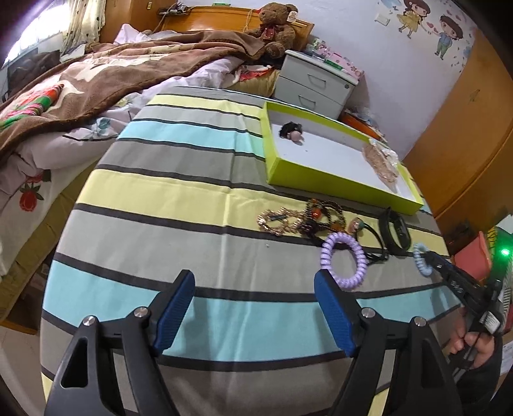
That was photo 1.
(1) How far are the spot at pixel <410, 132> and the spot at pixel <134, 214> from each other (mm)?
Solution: Approximately 1685 millimetres.
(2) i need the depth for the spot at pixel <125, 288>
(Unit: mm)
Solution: Approximately 112 millimetres.
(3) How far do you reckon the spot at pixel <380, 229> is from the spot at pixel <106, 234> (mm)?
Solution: Approximately 294 millimetres.
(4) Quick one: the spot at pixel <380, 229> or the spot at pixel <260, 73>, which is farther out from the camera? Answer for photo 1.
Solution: The spot at pixel <260, 73>.
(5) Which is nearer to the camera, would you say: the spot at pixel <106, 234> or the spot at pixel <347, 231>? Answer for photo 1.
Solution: The spot at pixel <106, 234>.
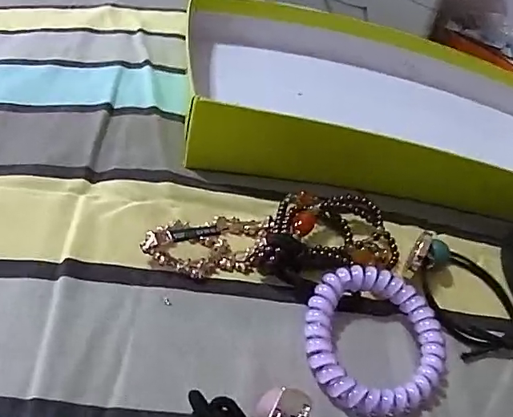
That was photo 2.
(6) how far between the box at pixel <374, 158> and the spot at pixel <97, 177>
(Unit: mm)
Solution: Approximately 117 millimetres.
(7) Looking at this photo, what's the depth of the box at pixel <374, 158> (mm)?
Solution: Approximately 213 millimetres.
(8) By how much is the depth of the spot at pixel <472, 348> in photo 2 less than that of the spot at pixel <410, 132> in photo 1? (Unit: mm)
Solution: 846 millimetres.
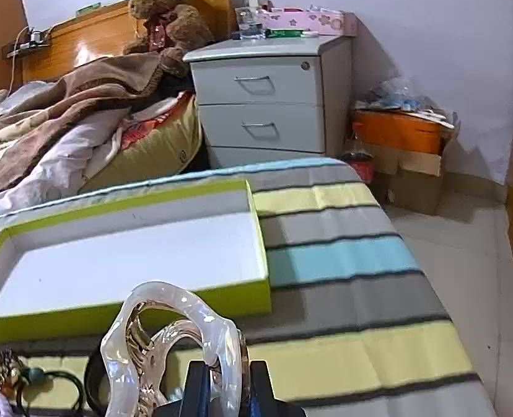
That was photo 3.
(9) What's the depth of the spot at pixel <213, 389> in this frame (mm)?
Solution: Approximately 99 millimetres.
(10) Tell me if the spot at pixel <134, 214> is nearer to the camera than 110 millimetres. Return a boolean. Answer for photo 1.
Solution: False
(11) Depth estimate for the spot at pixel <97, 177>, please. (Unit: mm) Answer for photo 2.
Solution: Approximately 196 millimetres.
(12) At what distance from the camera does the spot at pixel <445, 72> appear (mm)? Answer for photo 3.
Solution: Approximately 1207 millimetres.
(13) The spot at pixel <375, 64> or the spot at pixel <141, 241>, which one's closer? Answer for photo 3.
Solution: The spot at pixel <141, 241>.
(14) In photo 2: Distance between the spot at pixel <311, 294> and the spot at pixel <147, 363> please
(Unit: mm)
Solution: Approximately 63 millimetres.
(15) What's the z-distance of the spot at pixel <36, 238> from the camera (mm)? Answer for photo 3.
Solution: Approximately 375 millimetres.
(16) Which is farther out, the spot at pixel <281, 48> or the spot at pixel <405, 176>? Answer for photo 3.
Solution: The spot at pixel <405, 176>.
